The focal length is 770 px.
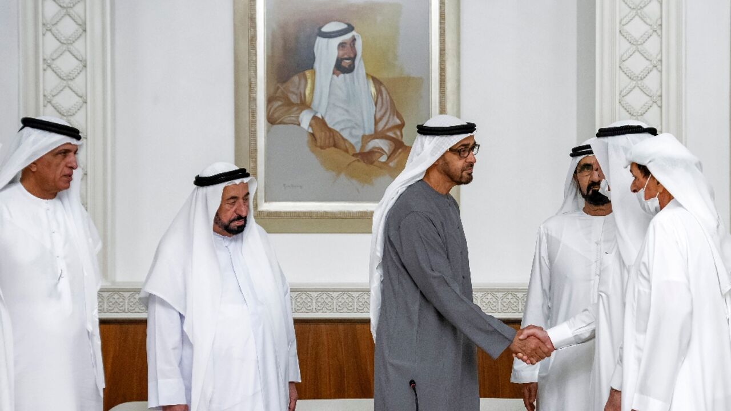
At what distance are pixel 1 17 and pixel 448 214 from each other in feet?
12.2

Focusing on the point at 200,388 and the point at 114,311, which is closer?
the point at 200,388

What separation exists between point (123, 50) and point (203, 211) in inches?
88.1

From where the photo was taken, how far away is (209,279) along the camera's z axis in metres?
3.65

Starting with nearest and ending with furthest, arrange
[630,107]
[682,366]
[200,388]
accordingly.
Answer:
[682,366] < [200,388] < [630,107]

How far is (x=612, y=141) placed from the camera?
3.38 m

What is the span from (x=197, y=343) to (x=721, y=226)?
2.28 metres

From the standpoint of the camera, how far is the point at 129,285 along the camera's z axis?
209 inches

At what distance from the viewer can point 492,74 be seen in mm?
5504

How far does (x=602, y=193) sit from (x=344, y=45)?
2413 millimetres

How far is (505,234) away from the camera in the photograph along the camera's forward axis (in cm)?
554

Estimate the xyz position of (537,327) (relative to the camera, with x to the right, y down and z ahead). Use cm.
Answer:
(78, 55, 345)

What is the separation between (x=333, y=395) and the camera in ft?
17.7

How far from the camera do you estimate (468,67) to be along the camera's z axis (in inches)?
217

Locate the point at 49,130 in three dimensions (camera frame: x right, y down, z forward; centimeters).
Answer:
(-151, -36, 366)

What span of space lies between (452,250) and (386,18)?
8.87 feet

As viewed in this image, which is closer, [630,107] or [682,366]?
[682,366]

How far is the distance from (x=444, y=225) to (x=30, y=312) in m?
1.88

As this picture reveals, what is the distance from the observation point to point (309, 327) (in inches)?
211

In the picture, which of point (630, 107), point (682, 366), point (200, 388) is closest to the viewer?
point (682, 366)

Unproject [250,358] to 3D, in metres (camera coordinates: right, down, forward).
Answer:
(-0.54, 0.72, 3.62)

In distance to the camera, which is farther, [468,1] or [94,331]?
[468,1]

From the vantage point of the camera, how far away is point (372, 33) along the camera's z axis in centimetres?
550
